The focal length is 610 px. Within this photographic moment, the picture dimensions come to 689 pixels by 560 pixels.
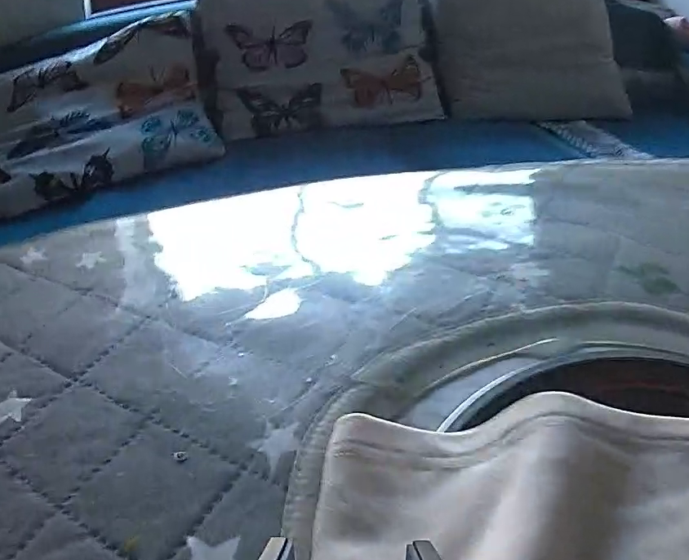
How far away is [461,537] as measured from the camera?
0.621 ft

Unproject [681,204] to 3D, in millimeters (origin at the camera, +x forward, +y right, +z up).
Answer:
(438, 270, 73)

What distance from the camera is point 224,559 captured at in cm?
19.0

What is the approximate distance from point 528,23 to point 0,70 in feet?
4.989

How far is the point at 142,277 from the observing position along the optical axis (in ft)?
1.151

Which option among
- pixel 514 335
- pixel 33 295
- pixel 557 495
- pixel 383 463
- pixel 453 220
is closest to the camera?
pixel 557 495

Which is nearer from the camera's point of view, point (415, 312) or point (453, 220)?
point (415, 312)

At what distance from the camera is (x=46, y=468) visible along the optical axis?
0.740 ft

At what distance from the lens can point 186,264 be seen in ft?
1.186

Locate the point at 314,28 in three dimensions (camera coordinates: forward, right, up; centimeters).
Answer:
(155.2, -8.0, 69.0)

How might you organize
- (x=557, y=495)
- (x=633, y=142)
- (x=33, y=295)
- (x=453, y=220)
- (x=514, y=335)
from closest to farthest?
(x=557, y=495), (x=514, y=335), (x=33, y=295), (x=453, y=220), (x=633, y=142)

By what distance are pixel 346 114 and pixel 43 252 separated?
4.289 feet

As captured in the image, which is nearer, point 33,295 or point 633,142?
point 33,295

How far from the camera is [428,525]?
195mm

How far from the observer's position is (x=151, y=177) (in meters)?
1.377

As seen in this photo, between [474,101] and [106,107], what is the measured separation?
1011mm

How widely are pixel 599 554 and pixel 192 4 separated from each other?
67.57 inches

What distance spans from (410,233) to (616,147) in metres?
1.388

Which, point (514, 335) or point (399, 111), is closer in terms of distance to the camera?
point (514, 335)

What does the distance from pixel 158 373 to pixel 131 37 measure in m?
1.451

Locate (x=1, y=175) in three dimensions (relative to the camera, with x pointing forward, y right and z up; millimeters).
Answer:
(1314, -835, 295)

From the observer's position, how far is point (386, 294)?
12.81 inches

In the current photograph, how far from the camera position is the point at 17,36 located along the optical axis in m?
1.525
